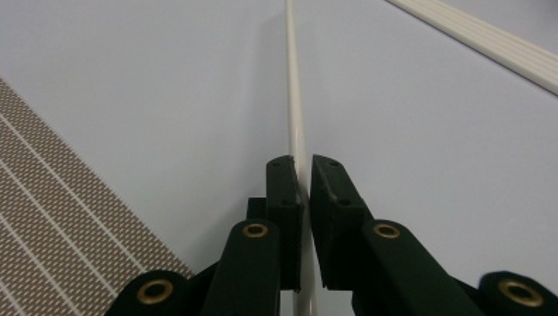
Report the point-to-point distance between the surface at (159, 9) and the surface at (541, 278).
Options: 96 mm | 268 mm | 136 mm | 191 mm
268 mm
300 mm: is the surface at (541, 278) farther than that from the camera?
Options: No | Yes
No
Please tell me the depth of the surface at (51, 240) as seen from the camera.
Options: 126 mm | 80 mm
126 mm
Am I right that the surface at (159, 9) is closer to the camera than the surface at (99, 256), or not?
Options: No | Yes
No
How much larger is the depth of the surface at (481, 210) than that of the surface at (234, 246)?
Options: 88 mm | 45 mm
88 mm
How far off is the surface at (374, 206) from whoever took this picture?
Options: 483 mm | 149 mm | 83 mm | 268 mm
149 mm
